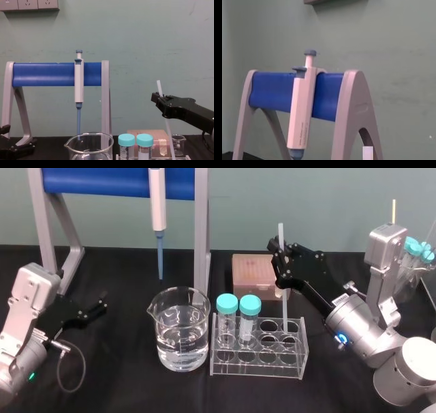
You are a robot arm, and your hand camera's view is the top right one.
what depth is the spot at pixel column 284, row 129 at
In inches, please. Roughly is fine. 41 in
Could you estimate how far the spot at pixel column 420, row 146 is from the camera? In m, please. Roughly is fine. 0.66 m
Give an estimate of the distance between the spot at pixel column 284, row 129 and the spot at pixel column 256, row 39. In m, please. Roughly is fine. 0.43 m
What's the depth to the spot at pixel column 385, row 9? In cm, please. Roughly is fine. 70 cm
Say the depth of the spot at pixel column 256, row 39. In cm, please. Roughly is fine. 115 cm
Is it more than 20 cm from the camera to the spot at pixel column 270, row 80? yes
